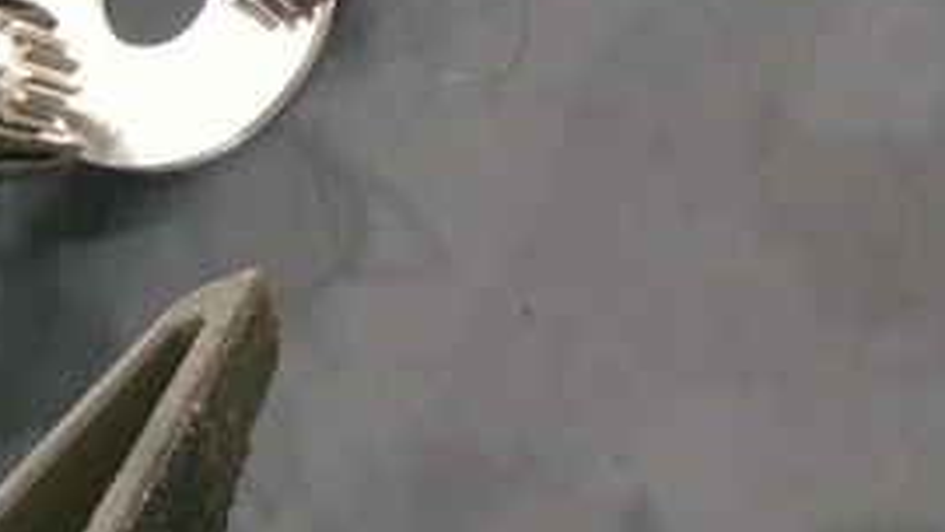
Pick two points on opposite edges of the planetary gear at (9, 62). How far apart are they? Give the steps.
True size ≈ 4.2 cm
Endpoints: (3, 138), (13, 15)
Size in pixels = √((13 − 3)² + (138 − 15)²) = 123 px
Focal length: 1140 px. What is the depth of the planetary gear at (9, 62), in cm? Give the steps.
Distance = focal length × true size / size in pixels = 1140 × 4.2 / 123 = 38.9 cm
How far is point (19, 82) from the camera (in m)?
0.384
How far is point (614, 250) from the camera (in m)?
0.373
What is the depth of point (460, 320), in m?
0.381
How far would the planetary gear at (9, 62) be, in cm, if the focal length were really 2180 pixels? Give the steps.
Distance = focal length × true size / size in pixels = 2180 × 4.2 / 123 = 74.4 cm
